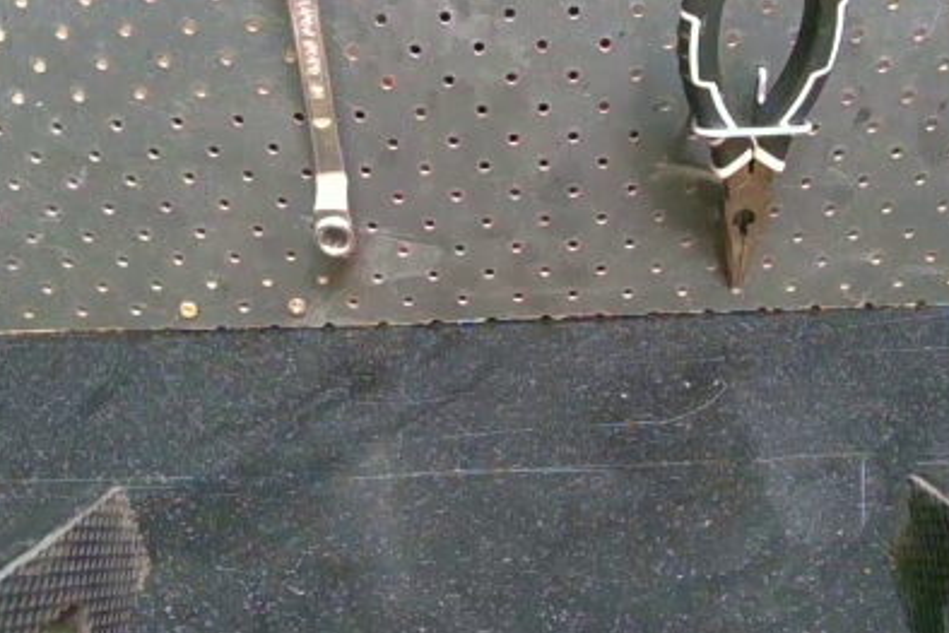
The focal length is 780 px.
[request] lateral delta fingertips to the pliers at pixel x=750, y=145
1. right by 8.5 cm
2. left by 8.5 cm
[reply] 1. right by 8.5 cm
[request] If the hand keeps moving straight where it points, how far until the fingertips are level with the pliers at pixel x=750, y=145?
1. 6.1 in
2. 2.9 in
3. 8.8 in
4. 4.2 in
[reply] 3. 8.8 in
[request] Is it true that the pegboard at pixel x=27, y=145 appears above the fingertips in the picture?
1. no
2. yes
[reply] 2. yes
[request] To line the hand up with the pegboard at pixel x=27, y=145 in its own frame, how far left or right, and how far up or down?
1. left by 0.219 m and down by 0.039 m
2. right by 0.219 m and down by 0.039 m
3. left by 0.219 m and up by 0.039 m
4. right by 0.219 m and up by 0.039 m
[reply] 1. left by 0.219 m and down by 0.039 m
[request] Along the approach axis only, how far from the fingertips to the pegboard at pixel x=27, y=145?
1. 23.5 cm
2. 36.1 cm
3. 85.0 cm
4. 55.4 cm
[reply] 1. 23.5 cm
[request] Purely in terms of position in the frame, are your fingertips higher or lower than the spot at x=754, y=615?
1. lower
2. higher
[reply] 2. higher
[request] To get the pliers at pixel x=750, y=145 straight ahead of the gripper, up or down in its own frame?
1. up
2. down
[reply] 2. down
